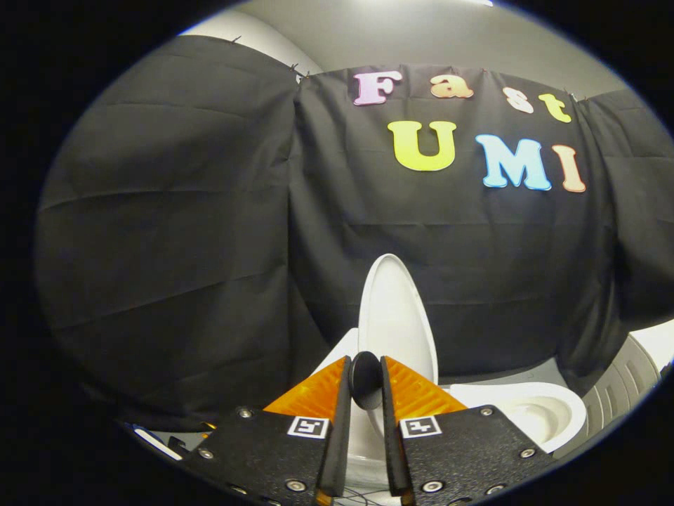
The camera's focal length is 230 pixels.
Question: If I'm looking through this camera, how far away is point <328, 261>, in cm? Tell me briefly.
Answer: Seen from the camera, point <328, 261> lies at a depth of 102.3 centimetres.

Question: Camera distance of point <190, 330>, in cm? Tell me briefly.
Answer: Relative to the camera, point <190, 330> sits at a depth of 58.6 centimetres.

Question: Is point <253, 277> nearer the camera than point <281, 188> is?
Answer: Yes

